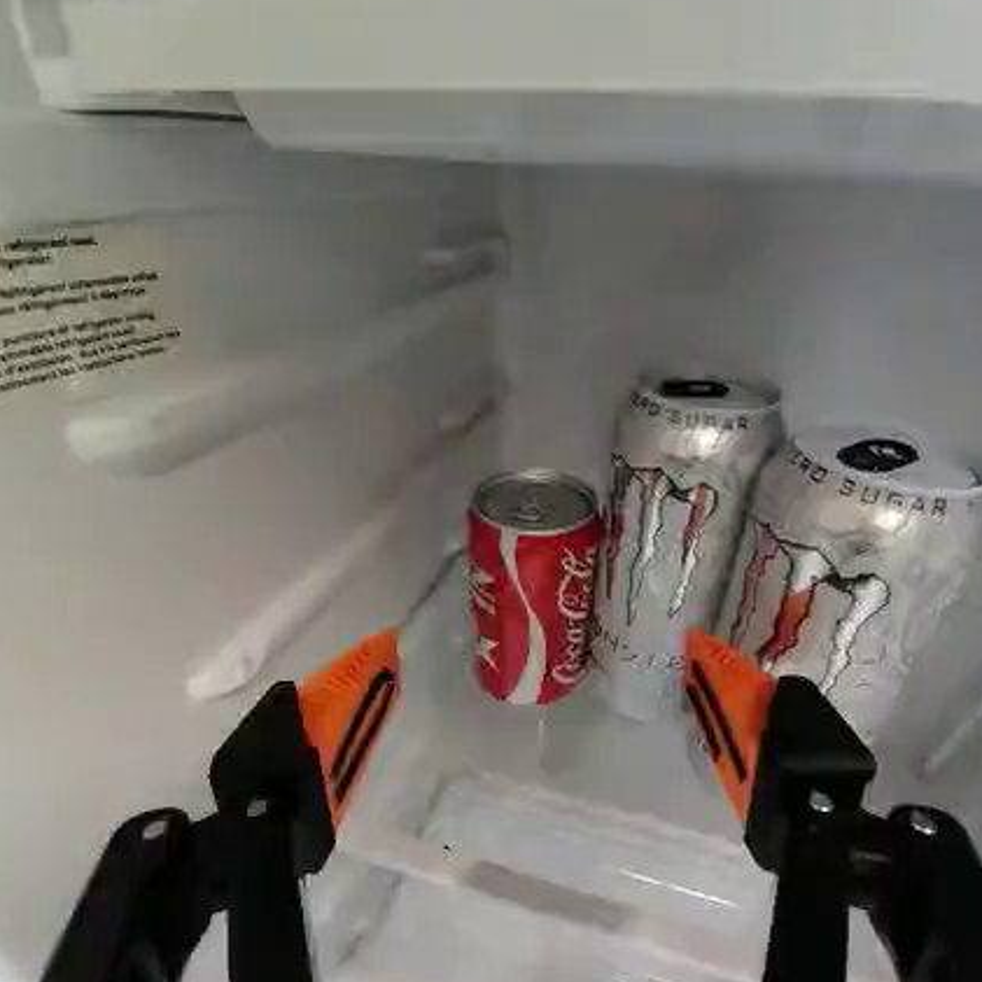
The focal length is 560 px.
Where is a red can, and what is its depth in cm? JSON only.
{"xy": [530, 521], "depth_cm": 22.2}
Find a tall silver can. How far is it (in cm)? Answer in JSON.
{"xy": [696, 435], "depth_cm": 18.9}
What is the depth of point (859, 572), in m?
0.159
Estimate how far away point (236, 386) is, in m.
0.168
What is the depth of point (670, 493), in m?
0.197
